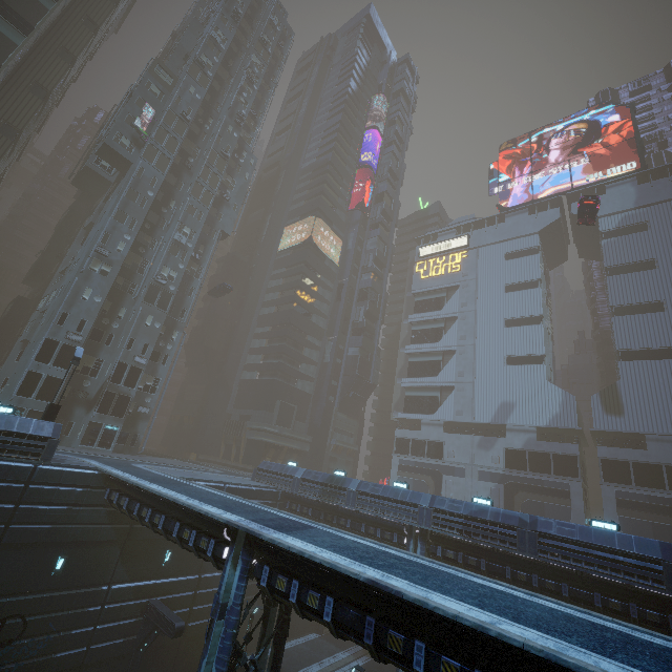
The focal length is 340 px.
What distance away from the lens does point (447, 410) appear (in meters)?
50.4

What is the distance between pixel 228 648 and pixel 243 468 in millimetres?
37939

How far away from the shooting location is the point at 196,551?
13.6 metres

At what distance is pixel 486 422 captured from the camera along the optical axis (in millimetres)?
45906

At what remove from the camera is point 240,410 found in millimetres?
51781

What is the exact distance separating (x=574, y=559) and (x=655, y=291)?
39.3 metres

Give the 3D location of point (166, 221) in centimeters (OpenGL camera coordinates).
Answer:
(-2039, 1383, -4041)

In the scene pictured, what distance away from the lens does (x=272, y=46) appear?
55656 millimetres

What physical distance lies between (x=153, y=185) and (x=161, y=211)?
2.92 meters

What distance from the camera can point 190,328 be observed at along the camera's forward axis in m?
73.8

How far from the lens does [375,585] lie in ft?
27.1

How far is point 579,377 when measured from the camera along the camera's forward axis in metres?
78.8

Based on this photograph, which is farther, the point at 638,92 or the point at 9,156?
the point at 638,92

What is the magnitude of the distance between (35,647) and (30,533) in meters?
5.58

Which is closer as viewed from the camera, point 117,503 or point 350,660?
point 117,503

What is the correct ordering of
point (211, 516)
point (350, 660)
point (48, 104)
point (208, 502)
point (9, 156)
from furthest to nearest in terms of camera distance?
point (48, 104) > point (9, 156) > point (350, 660) > point (208, 502) > point (211, 516)

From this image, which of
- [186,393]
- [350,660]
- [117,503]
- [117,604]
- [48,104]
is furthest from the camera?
[186,393]

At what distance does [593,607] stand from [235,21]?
242ft

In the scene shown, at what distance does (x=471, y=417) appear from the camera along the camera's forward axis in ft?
157

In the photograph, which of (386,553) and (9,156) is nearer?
(386,553)

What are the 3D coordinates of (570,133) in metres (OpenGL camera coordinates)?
(39.40, 33.93, -56.41)

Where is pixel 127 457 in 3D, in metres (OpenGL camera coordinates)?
(-19.48, -11.34, -31.41)

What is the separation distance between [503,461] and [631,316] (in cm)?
2381
